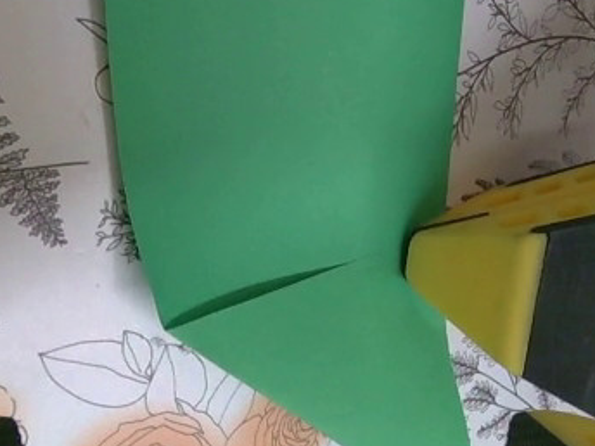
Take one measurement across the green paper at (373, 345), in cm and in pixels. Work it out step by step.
True size ≈ 4.4 cm
Opposite edges: (320, 427), (410, 290)
Size in pixels = √((410 - 320)² + (427 - 290)²) = 164 px
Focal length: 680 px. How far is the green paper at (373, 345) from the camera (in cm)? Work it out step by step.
Distance = focal length · true size / size in pixels = 680 · 4.4 / 164 = 18.2 cm
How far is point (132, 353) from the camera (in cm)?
14.2
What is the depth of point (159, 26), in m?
0.132
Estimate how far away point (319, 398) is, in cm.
17.1
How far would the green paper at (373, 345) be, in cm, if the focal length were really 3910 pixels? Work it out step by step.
Distance = focal length · true size / size in pixels = 3910 · 4.4 / 164 = 104.9 cm
